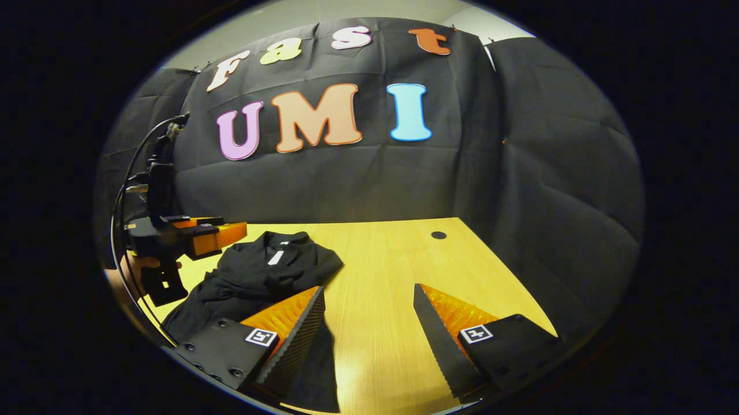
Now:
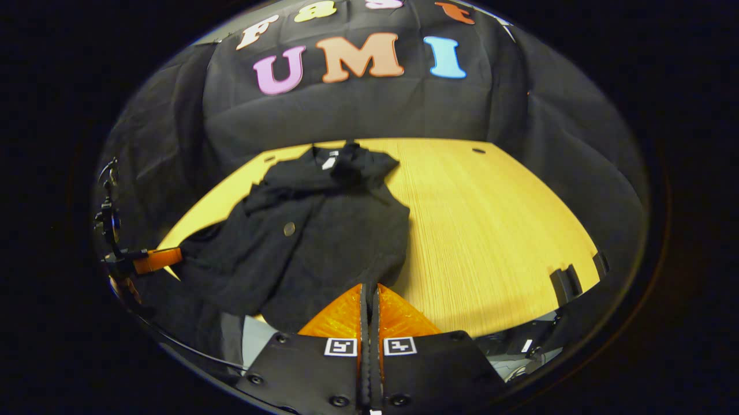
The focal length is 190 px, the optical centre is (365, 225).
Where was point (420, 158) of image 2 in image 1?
[369, 254]
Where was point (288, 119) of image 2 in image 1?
[247, 192]
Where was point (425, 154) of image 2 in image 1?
[375, 247]
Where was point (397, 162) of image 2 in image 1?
[340, 265]
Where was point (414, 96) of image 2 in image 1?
[371, 171]
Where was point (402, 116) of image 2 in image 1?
[358, 195]
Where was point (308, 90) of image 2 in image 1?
[264, 159]
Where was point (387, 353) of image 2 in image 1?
on the gripper
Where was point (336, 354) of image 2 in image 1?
on the gripper
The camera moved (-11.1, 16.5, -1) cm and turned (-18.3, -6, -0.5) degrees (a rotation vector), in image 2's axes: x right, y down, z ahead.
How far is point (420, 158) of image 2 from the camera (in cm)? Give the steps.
Match in image 1: (369, 254)
Lens distortion: too large to triangulate
Depth ≈ 54.6 cm
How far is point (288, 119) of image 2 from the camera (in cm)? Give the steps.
Match in image 1: (247, 192)
Lens distortion: too large to triangulate
Depth ≈ 73.3 cm
